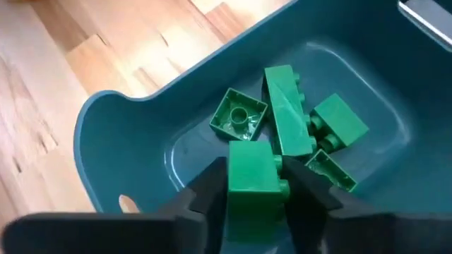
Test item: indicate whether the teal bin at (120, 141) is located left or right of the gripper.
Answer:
Left.
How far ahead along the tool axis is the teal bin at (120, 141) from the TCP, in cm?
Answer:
Approximately 2.3 centimetres.
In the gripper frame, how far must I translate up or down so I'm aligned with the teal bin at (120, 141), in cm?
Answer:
Up 0.3 centimetres.
